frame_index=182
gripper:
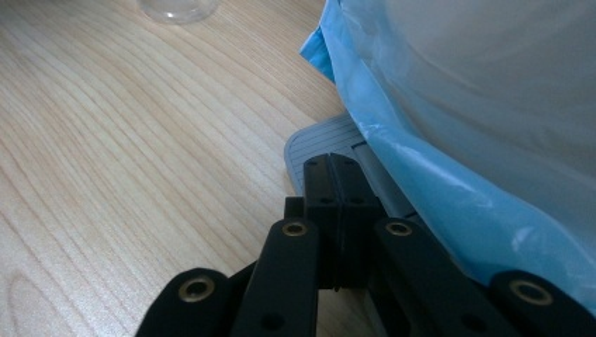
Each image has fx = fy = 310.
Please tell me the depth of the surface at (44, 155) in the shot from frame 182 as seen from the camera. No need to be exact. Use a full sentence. The estimated depth of the surface at (44, 155) in the shot from frame 182 from the camera is 13cm.
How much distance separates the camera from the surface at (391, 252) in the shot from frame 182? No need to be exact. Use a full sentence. The estimated depth of the surface at (391, 252) in the shot from frame 182 from the camera is 6cm.
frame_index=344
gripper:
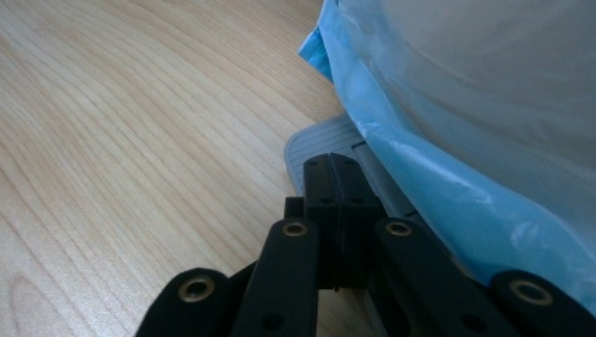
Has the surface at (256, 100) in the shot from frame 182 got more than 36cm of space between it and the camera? no
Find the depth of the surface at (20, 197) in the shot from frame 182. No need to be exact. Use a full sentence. The camera is separated from the surface at (20, 197) in the shot from frame 182 by 12cm.
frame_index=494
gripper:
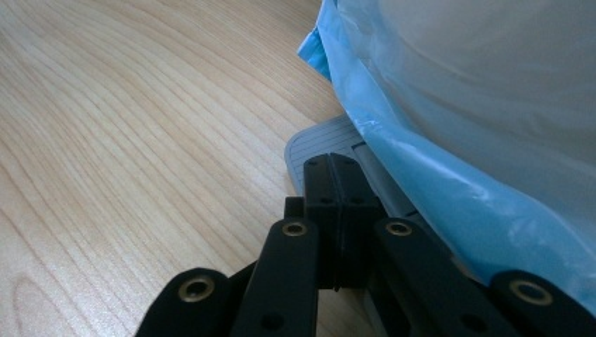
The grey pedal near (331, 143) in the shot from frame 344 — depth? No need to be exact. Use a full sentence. The depth at the grey pedal near (331, 143) in the shot from frame 344 is 12cm.
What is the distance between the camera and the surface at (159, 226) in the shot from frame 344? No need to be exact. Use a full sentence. The estimated depth of the surface at (159, 226) in the shot from frame 344 from the camera is 12cm.
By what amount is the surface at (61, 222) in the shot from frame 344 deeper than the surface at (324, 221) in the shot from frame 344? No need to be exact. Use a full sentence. How much farther the surface at (61, 222) in the shot from frame 344 is than the surface at (324, 221) in the shot from frame 344 from the camera: 4cm.
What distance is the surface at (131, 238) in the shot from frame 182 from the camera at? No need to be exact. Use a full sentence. From the lens, the surface at (131, 238) in the shot from frame 182 is about 11cm away.
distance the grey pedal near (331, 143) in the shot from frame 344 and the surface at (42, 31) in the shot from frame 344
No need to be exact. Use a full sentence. In the real scene, the grey pedal near (331, 143) in the shot from frame 344 and the surface at (42, 31) in the shot from frame 344 are separated by 19cm, point to point.
